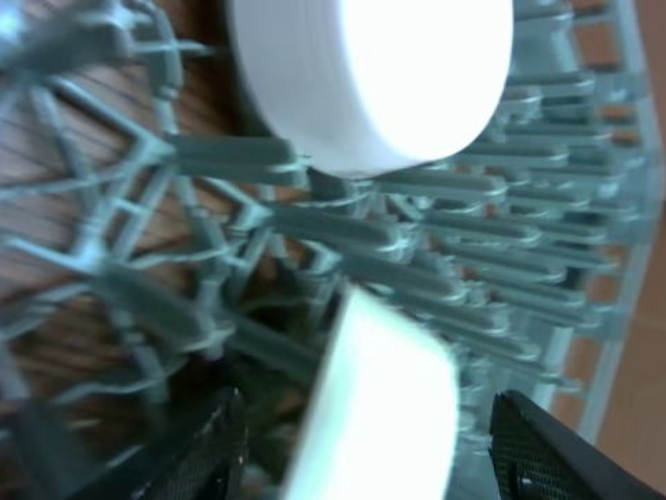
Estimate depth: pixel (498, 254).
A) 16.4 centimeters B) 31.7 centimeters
B)
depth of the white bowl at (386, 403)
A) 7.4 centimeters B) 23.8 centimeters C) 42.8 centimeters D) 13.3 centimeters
D)
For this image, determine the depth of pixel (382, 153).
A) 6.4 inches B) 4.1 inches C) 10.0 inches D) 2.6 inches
A)
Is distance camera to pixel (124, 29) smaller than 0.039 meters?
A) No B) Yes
A)
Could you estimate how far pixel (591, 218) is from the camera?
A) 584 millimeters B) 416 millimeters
B)
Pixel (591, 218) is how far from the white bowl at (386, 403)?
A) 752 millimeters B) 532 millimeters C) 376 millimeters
C)
